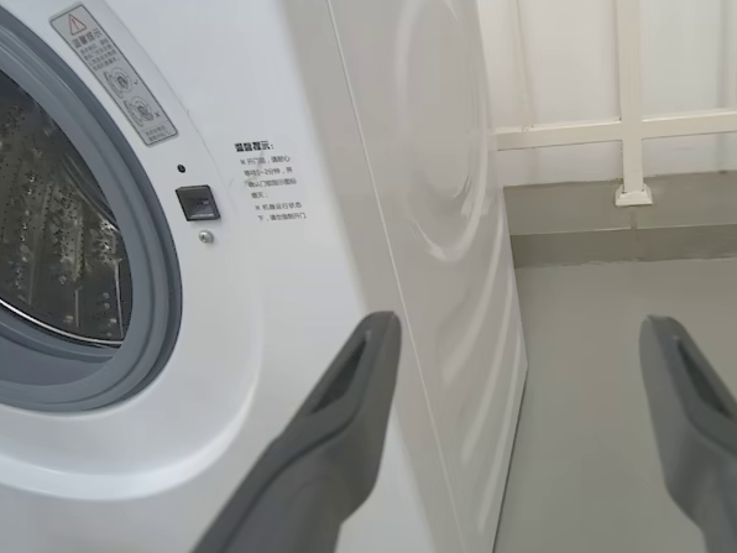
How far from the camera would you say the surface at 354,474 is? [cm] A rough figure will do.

about 9 cm

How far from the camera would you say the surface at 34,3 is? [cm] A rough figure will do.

about 34 cm

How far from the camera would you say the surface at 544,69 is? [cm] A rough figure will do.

about 102 cm

